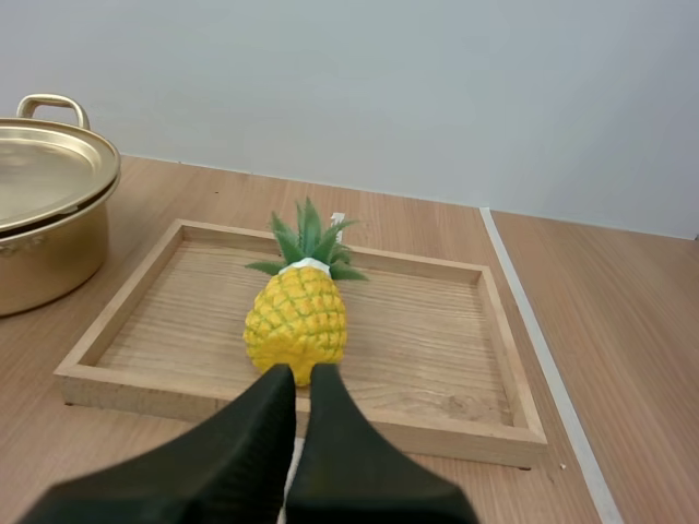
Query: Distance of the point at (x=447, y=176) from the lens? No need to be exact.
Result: 47 cm from the camera.
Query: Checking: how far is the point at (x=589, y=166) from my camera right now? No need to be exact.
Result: Looks like 45 cm.
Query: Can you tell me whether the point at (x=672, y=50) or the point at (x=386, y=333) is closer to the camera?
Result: The point at (x=386, y=333) is closer.
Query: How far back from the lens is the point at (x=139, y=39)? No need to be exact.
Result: It's roughly 40 cm from the lens.
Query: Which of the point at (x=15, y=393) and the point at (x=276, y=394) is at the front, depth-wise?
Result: Pretty sure it's the point at (x=276, y=394).
